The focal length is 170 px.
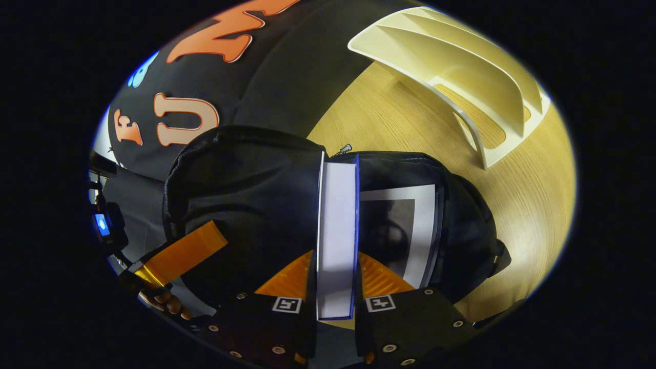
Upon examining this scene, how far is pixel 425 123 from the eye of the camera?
0.788ft

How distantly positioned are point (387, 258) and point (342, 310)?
144 millimetres

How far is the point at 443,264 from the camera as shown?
0.512 feet

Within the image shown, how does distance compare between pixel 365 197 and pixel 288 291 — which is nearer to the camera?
pixel 288 291

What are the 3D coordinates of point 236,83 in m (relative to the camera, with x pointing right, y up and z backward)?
(-0.281, 0.361, -0.335)

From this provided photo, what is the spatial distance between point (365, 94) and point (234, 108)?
0.423 metres

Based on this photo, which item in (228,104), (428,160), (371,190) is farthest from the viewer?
(228,104)

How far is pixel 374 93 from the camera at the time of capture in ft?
1.205

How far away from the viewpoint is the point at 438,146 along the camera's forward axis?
8.55 inches

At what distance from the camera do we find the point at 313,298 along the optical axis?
7.4cm

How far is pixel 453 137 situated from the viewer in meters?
0.193

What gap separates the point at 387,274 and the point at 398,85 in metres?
0.425

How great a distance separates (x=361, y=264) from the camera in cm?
11.8

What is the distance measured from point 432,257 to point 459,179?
124 mm

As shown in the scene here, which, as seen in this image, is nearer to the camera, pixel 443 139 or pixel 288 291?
pixel 288 291

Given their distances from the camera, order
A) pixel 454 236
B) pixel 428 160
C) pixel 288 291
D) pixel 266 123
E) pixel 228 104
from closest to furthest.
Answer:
1. pixel 288 291
2. pixel 454 236
3. pixel 428 160
4. pixel 228 104
5. pixel 266 123

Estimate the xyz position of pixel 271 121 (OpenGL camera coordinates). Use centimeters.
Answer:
(-21.3, 28.9, -53.9)

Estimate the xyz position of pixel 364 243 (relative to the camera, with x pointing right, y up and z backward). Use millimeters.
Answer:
(61, -106, -271)

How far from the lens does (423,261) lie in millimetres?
180

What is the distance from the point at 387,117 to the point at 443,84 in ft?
0.533

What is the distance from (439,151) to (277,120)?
0.544 m

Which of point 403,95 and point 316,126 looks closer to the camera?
point 403,95

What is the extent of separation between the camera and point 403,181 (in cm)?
23.4
